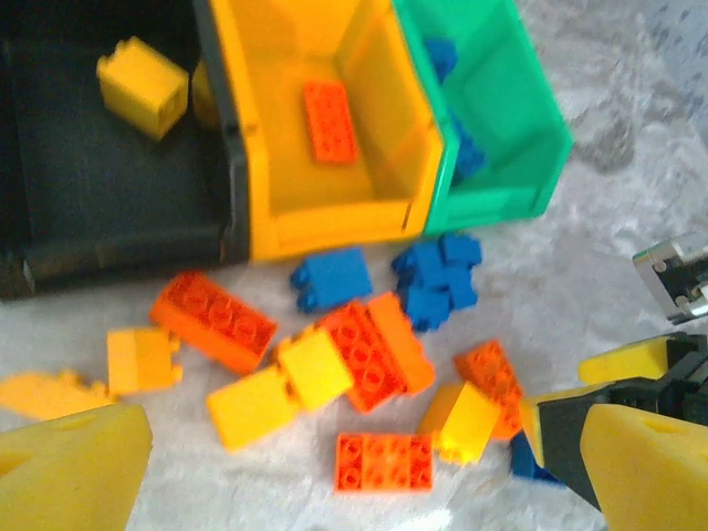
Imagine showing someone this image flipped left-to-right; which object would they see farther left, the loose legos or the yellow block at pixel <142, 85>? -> the loose legos
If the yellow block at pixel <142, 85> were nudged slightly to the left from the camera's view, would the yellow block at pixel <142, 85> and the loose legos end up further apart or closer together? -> further apart
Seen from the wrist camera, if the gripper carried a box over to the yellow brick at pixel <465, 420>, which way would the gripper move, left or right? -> right
